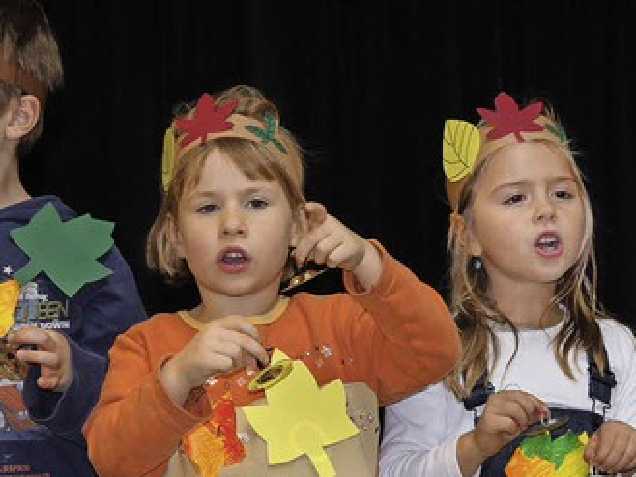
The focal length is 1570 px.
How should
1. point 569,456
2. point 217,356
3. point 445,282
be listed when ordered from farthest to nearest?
point 445,282 → point 569,456 → point 217,356

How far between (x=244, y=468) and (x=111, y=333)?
0.37m

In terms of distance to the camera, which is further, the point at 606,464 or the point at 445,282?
the point at 445,282

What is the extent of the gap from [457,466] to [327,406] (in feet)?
0.92

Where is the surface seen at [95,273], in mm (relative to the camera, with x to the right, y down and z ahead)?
(-326, 51, 2321)

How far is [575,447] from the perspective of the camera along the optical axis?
7.94 feet

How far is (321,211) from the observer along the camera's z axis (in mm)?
2093

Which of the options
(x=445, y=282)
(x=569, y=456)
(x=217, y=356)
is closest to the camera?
(x=217, y=356)

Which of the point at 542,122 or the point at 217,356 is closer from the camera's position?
the point at 217,356

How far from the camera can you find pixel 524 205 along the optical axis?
101 inches

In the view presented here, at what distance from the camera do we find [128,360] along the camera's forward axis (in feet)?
7.44

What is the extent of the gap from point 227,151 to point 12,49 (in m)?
0.42

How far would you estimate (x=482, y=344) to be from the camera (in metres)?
2.52

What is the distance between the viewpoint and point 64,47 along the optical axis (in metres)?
4.90

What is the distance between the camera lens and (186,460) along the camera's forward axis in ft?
7.38

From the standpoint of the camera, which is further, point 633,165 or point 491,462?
point 633,165

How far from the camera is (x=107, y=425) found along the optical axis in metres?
2.16

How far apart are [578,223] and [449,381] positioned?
1.11 feet

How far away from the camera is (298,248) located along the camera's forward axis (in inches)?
82.2

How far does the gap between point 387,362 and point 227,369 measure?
1.10 feet

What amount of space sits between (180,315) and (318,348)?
21 cm

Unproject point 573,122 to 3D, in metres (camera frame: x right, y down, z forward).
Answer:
(0.88, -0.40, 5.38)

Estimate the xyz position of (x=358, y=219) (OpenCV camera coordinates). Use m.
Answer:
(0.13, -0.06, 5.22)
